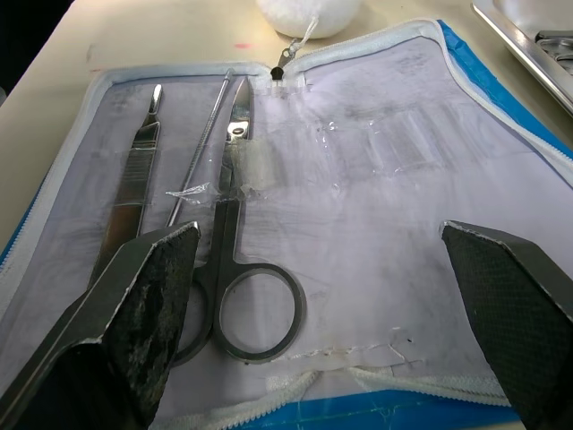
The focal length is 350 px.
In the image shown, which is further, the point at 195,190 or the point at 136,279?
the point at 195,190

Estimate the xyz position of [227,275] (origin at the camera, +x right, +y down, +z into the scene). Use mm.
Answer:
(-17, 18, 101)

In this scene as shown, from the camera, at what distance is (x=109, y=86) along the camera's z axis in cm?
16.0

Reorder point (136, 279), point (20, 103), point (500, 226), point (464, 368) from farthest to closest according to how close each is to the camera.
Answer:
point (20, 103)
point (500, 226)
point (464, 368)
point (136, 279)

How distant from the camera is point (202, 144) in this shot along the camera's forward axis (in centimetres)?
13.4

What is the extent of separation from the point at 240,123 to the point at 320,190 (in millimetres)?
46

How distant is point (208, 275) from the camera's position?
0.101 meters

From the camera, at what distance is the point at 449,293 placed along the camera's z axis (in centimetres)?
9.5

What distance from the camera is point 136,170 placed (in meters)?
0.126

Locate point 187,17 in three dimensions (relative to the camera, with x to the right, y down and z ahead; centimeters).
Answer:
(-6.2, -12.2, 21.9)

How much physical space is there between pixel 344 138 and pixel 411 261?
5.3 centimetres

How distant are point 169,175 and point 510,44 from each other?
0.494 feet

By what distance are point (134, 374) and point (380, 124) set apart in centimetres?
11.6

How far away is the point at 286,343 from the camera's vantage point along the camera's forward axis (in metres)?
0.090

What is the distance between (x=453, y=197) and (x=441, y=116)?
0.132 feet

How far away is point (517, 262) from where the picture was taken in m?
0.067

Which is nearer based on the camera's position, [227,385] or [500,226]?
[227,385]

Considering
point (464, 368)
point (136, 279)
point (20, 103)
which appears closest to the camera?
point (136, 279)

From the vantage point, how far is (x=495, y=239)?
75 mm

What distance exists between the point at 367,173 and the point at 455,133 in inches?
1.53

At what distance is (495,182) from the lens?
0.374ft

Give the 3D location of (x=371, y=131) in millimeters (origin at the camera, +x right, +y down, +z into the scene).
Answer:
(32, -30, 133)

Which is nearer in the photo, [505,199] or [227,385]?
[227,385]
